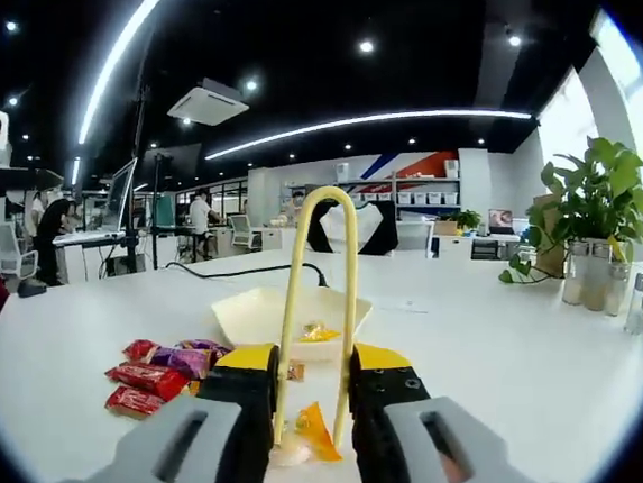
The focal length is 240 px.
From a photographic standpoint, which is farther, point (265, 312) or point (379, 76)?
point (379, 76)

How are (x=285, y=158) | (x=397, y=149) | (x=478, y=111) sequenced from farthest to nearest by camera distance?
(x=285, y=158), (x=397, y=149), (x=478, y=111)

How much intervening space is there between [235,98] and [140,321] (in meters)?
3.162

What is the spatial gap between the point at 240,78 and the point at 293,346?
3.381 metres

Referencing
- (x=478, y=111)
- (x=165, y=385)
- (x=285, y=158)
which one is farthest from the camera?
(x=285, y=158)

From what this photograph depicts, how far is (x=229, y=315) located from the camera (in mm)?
301

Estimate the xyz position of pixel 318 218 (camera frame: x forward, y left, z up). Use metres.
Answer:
(1.207, 0.017, 0.118)

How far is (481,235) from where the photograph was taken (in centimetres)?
232.0

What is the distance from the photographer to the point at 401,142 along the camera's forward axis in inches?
179.90

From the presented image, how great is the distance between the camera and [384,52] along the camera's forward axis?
2033 mm

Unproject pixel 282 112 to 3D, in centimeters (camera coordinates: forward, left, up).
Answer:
(359.2, 66.2, 221.3)

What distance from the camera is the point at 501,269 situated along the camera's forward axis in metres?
0.614

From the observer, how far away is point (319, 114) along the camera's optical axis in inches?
145.28

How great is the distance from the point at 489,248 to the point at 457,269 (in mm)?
2965

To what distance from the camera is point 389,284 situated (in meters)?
0.522

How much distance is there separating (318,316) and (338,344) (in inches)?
5.01

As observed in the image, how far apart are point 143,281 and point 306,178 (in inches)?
213.84

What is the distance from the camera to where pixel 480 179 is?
3.774 meters

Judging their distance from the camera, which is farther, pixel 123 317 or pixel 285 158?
pixel 285 158

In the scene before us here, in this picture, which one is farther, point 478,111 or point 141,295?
point 478,111

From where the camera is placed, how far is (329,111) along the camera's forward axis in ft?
11.776

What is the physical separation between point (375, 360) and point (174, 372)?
16.6 cm

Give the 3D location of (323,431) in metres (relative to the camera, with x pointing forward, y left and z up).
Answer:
(0.118, -0.003, -0.126)
